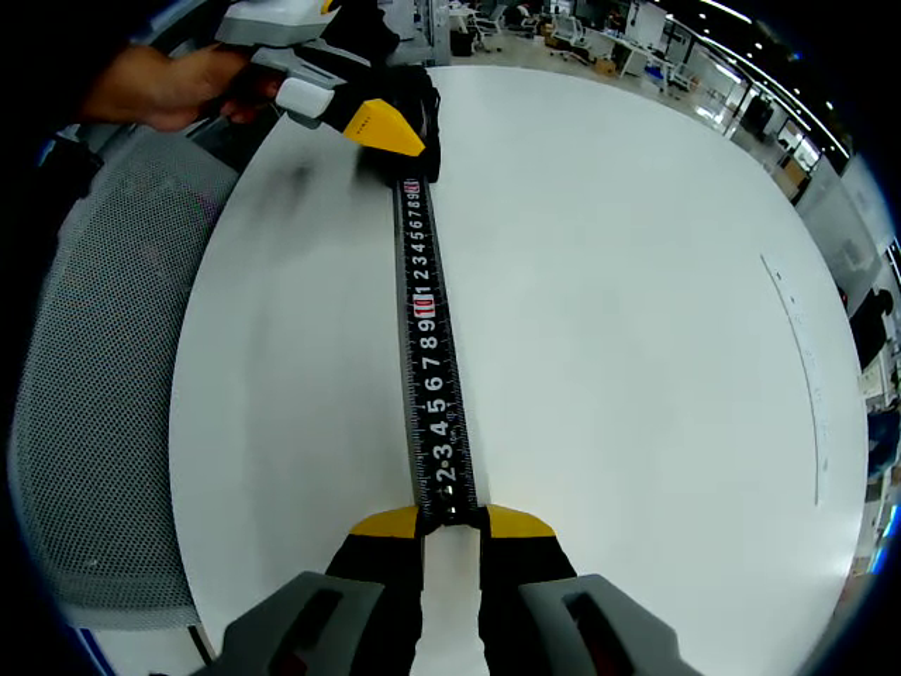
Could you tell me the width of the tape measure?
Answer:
2.1 cm.
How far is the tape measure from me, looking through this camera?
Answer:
11.8 cm.
